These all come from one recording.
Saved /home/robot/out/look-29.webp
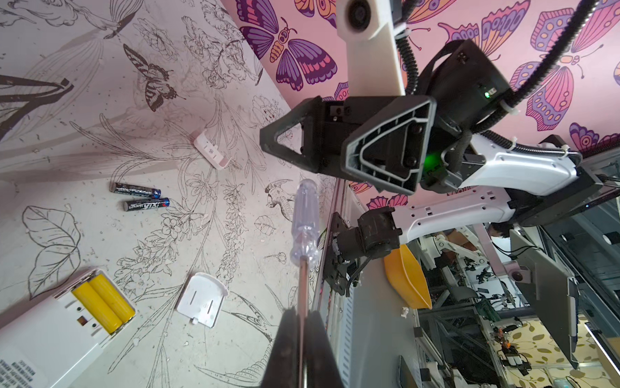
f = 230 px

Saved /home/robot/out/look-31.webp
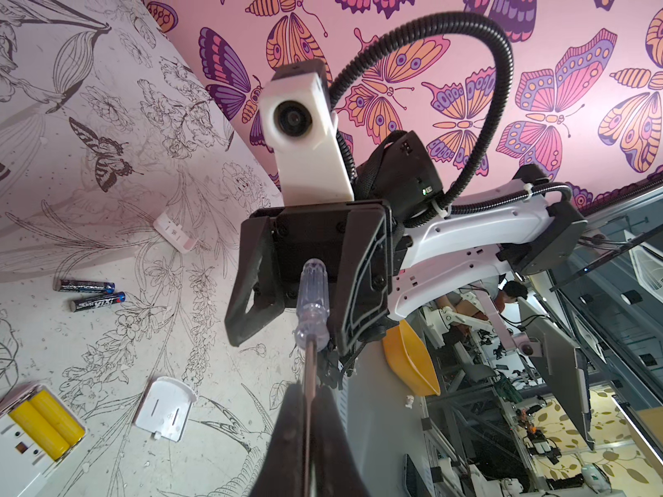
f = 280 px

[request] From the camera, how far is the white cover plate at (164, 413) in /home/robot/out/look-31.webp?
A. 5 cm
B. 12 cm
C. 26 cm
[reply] C
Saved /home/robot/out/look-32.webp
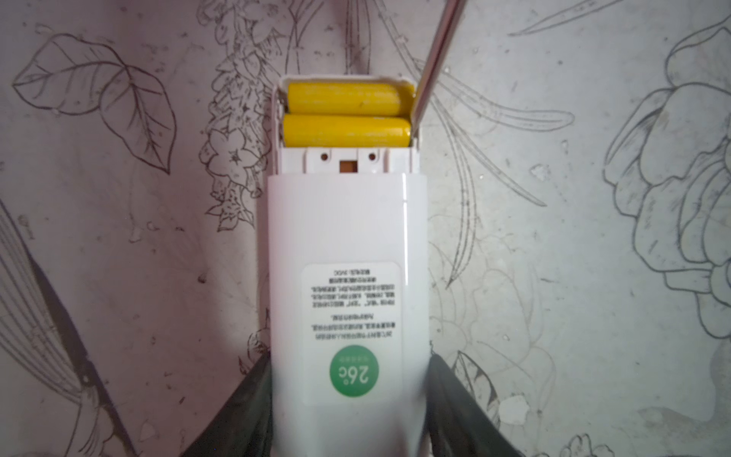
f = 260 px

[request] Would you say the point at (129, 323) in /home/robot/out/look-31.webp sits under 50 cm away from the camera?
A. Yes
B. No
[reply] A
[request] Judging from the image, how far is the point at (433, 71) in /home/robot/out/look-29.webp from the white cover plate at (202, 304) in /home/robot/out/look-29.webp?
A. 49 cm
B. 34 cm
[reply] B
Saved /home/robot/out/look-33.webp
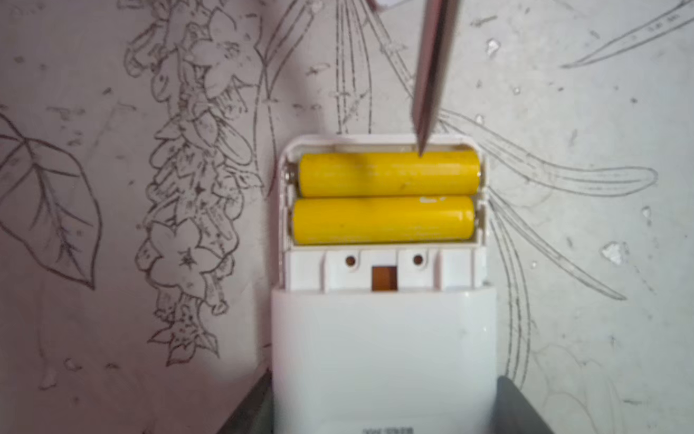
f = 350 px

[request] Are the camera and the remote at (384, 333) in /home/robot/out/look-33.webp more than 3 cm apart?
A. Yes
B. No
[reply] A
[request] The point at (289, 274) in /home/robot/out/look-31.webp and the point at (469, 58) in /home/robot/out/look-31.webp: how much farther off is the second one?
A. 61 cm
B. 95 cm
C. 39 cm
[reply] C
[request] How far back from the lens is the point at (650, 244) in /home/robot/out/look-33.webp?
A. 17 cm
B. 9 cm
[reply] B
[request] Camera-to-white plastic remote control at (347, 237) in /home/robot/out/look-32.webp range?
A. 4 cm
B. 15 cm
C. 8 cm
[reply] C
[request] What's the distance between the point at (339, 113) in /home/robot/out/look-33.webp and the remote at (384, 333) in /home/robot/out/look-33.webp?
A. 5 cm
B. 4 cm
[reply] A
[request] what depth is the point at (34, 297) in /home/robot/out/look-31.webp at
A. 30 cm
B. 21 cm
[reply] B
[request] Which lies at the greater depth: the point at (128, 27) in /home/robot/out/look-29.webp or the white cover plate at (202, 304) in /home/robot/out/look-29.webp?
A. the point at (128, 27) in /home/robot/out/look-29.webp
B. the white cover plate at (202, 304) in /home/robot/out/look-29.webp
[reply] A
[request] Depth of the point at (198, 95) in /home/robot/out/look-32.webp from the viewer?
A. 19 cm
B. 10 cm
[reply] B
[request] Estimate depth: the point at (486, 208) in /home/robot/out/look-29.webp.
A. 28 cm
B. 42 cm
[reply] B
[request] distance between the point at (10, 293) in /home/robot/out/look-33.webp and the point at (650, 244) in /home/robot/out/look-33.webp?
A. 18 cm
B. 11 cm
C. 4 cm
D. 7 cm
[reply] A
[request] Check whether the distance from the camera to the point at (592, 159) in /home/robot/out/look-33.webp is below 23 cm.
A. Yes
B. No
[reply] A
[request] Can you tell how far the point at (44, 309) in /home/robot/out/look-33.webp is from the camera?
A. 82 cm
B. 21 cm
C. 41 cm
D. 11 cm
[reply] D
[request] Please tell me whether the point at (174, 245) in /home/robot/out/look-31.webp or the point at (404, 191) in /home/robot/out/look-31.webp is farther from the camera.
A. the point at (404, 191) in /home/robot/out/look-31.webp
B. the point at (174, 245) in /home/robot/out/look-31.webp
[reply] B
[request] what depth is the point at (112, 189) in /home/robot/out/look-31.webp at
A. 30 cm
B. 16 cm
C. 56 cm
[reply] A
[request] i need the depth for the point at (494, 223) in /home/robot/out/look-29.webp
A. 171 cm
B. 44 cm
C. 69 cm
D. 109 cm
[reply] B
